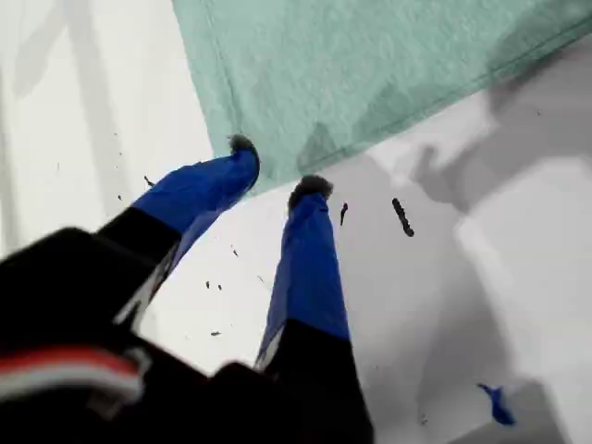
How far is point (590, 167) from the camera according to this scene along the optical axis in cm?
13.0

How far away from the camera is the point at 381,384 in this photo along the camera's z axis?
0.581 ft
